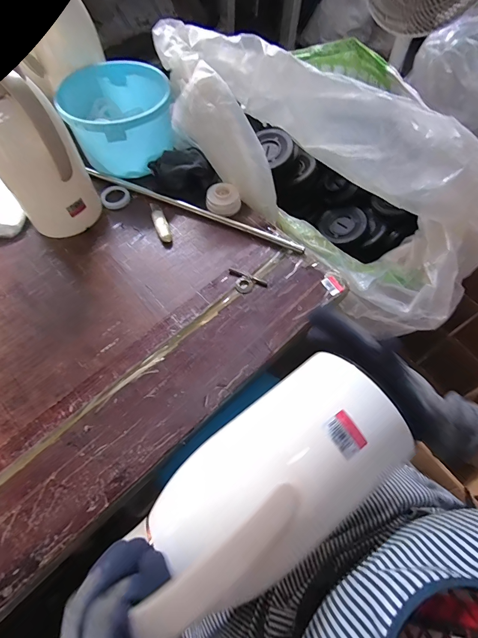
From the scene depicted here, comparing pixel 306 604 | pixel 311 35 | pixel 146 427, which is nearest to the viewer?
pixel 306 604

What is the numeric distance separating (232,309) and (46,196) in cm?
37.7

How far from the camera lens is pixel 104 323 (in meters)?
0.531

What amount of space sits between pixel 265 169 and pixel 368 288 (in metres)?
0.302

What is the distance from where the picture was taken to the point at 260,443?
319mm

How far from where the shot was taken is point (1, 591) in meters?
0.363

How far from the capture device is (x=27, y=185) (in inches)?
21.41

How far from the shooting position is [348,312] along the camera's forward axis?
24.54 inches

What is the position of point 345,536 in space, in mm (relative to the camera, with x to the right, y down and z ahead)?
(126, 257, 389)

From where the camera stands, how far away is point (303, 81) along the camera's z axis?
596 mm

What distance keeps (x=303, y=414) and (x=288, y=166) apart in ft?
2.320

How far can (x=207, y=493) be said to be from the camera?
28.8 centimetres

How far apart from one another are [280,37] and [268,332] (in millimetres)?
1919

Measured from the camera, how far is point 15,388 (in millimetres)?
479

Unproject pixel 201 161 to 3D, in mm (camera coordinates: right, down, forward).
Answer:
(-71, -301, 626)

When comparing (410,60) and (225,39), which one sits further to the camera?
(410,60)

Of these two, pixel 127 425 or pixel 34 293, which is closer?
pixel 127 425

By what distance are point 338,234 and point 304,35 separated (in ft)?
6.606

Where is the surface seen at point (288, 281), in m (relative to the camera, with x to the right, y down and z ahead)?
(0.086, -0.065, 0.576)

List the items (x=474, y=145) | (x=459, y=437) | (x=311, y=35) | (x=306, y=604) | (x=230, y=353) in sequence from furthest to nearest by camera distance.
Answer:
1. (x=311, y=35)
2. (x=474, y=145)
3. (x=230, y=353)
4. (x=306, y=604)
5. (x=459, y=437)

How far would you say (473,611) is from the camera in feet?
0.662

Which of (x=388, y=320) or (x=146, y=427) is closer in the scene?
(x=146, y=427)

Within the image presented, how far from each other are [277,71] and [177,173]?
0.852 ft
